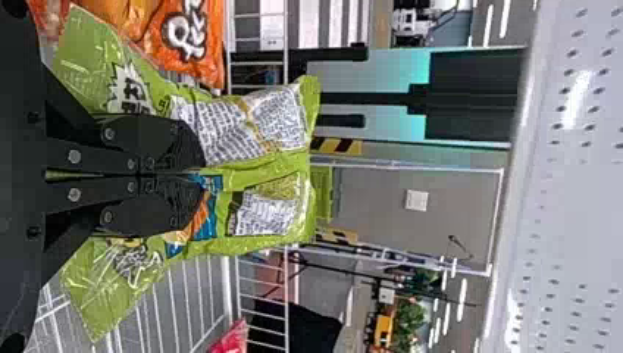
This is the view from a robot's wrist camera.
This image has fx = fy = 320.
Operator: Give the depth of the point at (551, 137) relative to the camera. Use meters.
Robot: 0.299 m
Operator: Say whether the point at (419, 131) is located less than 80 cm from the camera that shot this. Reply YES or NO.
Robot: NO
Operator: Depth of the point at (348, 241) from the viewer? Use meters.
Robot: 2.194 m
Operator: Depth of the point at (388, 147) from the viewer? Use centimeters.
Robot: 204.0 cm
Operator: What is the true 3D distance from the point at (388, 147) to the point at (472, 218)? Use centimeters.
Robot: 65.2 cm
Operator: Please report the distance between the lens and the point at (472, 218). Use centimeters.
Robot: 188.1 cm
